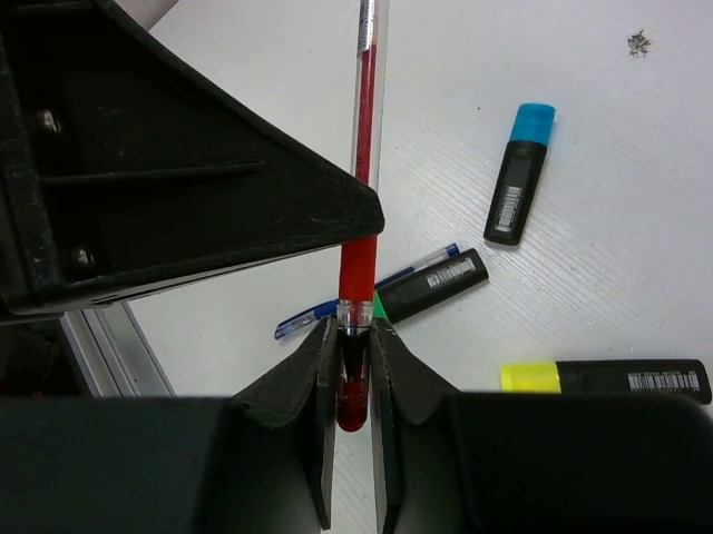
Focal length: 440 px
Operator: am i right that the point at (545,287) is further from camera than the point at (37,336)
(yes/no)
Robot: no
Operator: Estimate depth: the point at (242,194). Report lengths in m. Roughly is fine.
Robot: 0.11
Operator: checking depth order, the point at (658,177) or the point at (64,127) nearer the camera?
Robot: point at (64,127)
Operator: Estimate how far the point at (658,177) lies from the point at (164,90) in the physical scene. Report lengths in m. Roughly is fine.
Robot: 0.30
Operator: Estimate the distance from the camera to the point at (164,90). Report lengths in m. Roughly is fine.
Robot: 0.10
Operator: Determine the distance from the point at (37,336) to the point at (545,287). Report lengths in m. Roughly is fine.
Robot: 0.43
